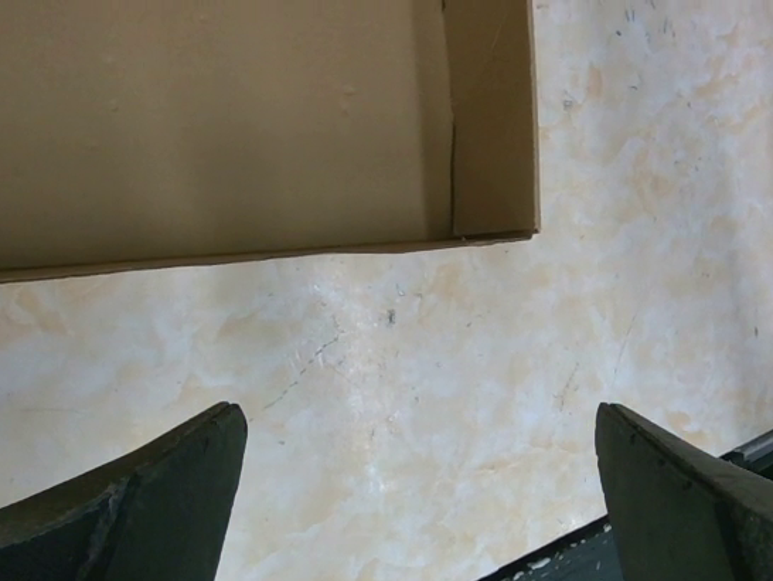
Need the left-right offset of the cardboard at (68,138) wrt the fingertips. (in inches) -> left 5.5
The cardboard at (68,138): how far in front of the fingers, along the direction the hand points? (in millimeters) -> 136
